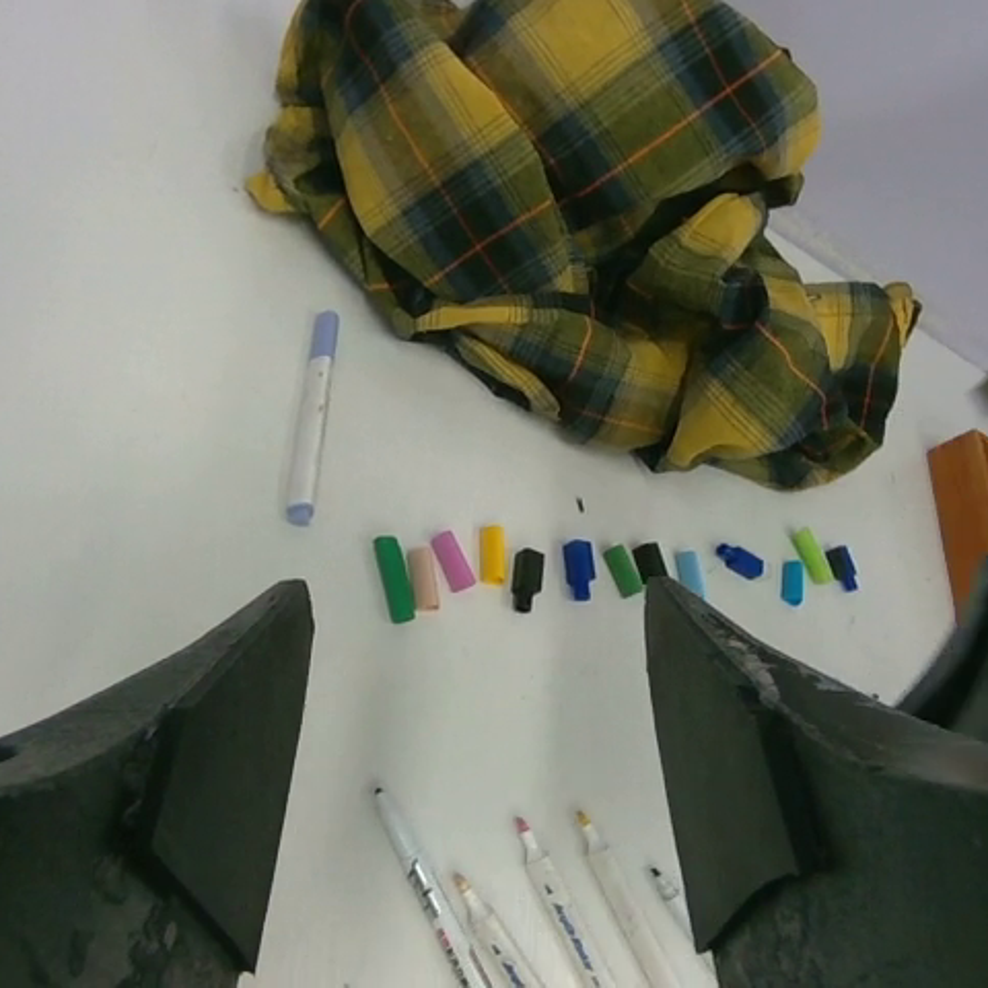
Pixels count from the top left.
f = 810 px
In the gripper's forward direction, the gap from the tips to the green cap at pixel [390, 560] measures 141 mm.
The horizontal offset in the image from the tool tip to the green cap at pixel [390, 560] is 43 mm to the left.
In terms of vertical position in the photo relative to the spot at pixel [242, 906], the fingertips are further up.
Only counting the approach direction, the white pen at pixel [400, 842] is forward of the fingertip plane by 23 mm.
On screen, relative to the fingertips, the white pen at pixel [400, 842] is lower.
